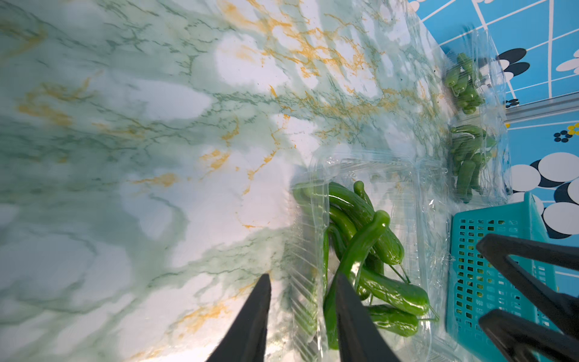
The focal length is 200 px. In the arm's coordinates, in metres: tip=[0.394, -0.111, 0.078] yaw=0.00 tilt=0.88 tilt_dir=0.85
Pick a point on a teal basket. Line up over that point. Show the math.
Teal basket: pixel (481, 292)
Going straight down, the gripper lands at: (242, 255)
Error right in the picture ≈ 0.365 m
Error up in the picture ≈ -0.095 m
Picture right, in the arm's axes = (cos(yaw), sin(yaw)) = (cos(0.00), sin(0.00)) = (1.000, 0.000)
Picture up, in the arm's axes = (-sin(yaw), cos(yaw)) = (0.000, 1.000)
Move = error right · picture right + error up · picture up = 0.365 · (1.000, 0.000) + (-0.095) · (0.000, 1.000) = (0.365, -0.095) m
New position = tip + move = (0.394, -0.111) + (0.365, -0.095) = (0.759, -0.206) m
Length of the move = √(0.365² + (-0.095)²) = 0.377 m
Lined up already (within 0.02 m)? 0.377 ≥ 0.02, so no
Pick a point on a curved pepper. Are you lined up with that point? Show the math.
Curved pepper: pixel (407, 297)
Going straight down, the gripper lands at: (242, 255)
Error right in the picture ≈ 0.115 m
Error up in the picture ≈ -0.036 m
Picture right, in the arm's axes = (cos(yaw), sin(yaw)) = (cos(0.00), sin(0.00)) = (1.000, 0.000)
Picture up, in the arm's axes = (-sin(yaw), cos(yaw)) = (0.000, 1.000)
Move = error right · picture right + error up · picture up = 0.115 · (1.000, 0.000) + (-0.036) · (0.000, 1.000) = (0.115, -0.036) m
New position = tip + move = (0.394, -0.111) + (0.115, -0.036) = (0.509, -0.147) m
Length of the move = √(0.115² + (-0.036)²) = 0.121 m
Lined up (within 0.02 m)? 0.121 ≥ 0.02, so no
